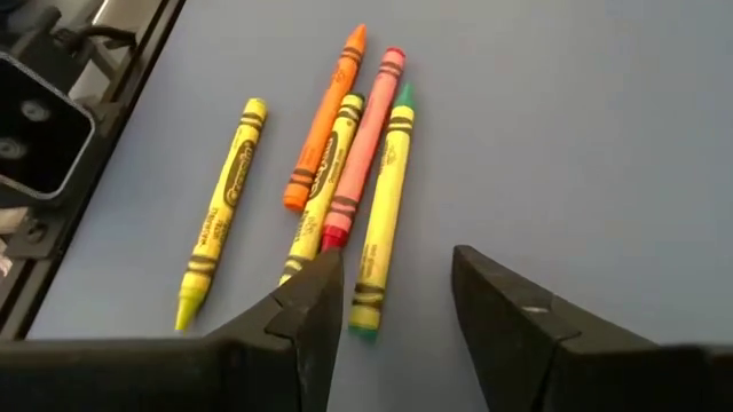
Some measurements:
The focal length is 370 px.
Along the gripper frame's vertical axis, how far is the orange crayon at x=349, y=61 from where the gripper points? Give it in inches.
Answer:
2.2 up
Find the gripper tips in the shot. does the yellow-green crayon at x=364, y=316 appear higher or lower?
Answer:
lower
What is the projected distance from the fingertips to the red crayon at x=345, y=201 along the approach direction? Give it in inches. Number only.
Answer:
0.7
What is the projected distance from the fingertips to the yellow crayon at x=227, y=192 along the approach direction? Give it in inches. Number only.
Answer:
1.3
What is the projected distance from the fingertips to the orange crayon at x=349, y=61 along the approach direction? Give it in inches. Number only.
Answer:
2.6
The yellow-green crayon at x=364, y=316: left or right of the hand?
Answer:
left
